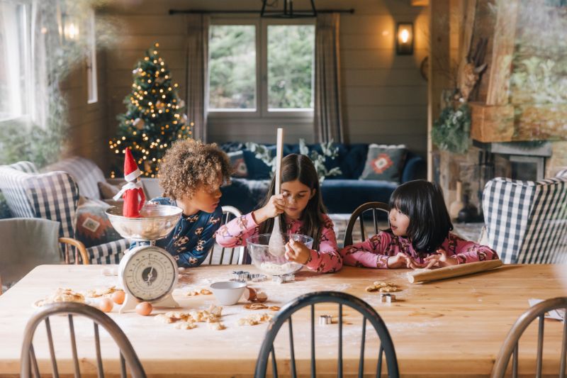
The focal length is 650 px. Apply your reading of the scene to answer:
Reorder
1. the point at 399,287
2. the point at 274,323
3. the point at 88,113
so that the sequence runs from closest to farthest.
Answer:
the point at 274,323 → the point at 399,287 → the point at 88,113

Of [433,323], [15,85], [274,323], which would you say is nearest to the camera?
[274,323]

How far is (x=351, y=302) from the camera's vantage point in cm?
120

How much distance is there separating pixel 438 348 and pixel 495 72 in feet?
13.0

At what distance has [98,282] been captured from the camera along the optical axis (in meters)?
1.85

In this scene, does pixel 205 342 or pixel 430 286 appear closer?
pixel 205 342

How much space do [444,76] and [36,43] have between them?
11.3ft

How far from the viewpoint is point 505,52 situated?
4801 millimetres

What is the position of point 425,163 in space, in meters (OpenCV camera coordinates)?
(1.46, -0.26, 6.70)

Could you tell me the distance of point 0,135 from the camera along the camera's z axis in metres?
4.17

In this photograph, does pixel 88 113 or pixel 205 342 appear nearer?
pixel 205 342

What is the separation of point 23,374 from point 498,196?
7.39ft

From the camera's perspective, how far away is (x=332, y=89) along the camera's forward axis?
22.6ft

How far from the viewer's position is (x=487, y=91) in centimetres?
509

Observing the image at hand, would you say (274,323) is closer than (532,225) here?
Yes

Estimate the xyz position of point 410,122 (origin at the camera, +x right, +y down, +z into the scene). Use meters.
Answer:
(1.36, -0.72, 7.03)

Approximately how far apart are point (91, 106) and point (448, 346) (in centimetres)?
542

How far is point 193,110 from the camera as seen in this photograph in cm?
682

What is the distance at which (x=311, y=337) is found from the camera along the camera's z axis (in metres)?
1.25

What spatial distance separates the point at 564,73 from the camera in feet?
14.7

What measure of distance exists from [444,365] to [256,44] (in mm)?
5952

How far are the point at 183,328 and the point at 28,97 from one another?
145 inches

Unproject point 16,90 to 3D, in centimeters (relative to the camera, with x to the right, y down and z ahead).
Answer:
(-185, -68, 452)
